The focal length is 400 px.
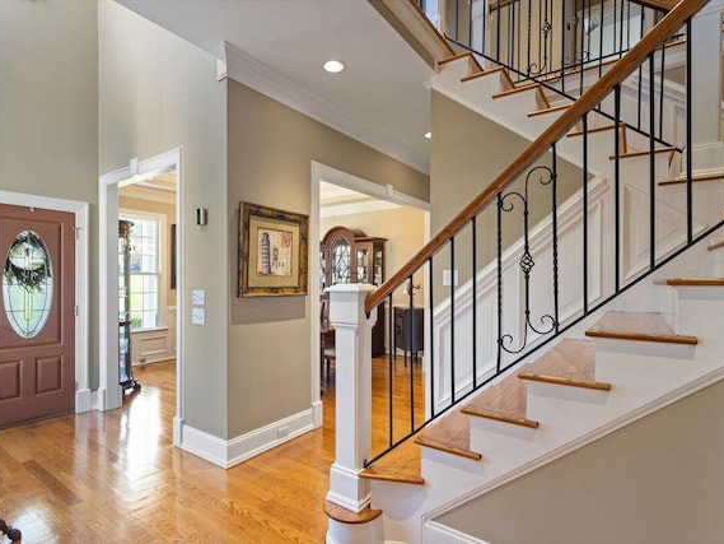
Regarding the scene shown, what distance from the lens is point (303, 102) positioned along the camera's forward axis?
3.42m

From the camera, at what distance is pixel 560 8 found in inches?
195

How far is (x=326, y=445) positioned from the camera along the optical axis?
10.6 feet

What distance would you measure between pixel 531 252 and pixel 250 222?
202 centimetres

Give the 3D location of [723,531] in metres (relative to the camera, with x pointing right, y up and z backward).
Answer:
(1.20, -0.87, -1.38)

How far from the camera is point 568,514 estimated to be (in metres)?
1.61

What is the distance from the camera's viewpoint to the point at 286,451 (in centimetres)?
312

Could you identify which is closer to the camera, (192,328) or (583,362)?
(583,362)

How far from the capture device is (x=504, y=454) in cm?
171

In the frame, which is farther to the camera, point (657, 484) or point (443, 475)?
point (443, 475)

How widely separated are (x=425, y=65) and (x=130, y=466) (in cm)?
359

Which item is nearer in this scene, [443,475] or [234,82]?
[443,475]

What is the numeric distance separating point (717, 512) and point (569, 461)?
1.44ft

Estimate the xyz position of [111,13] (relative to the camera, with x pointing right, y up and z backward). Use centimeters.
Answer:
(-256, 264, -405)

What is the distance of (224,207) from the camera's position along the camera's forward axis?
9.50 ft

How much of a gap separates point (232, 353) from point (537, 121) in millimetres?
2687

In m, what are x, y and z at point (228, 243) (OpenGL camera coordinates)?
(-0.97, 0.20, -2.89)

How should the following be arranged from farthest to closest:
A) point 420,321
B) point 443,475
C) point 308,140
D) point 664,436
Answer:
point 420,321 > point 308,140 > point 443,475 > point 664,436

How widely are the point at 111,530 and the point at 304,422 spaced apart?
1.62 meters

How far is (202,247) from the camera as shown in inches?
120

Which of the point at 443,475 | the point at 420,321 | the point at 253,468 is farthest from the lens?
the point at 420,321

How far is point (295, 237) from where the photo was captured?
11.3 ft

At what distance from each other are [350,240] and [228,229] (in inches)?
162
